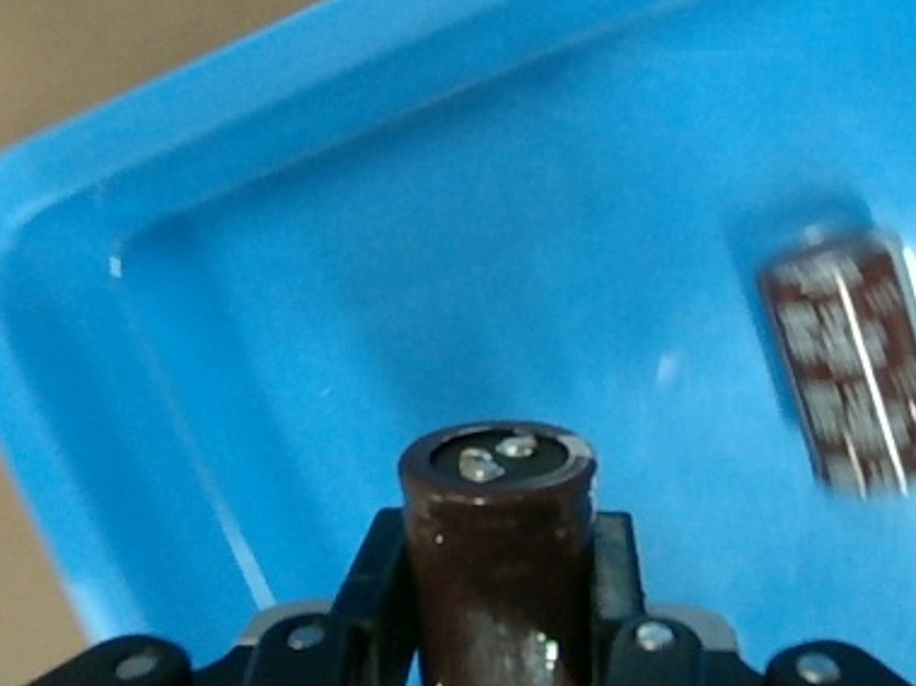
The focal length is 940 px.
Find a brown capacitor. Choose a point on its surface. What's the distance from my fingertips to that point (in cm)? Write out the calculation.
Where the fingertips would meet: pixel (502, 598), depth ≈ 16.4 cm
Brown capacitor: pixel (496, 506), depth ≈ 12.5 cm
Forward = object depth − fingertip depth = 12.5 − 16.4 = -3.9 cm
Right of the fingertips ≈ 0.2 cm
Down from the fingertips ≈ -2.7 cm
Total distance = √(forward² + right² + down²) = √((-3.9)² + 0.2² + (-2.7)²) = 4.7 cm
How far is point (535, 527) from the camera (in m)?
0.126
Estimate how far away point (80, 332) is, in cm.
21.5
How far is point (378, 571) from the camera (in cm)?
13.9
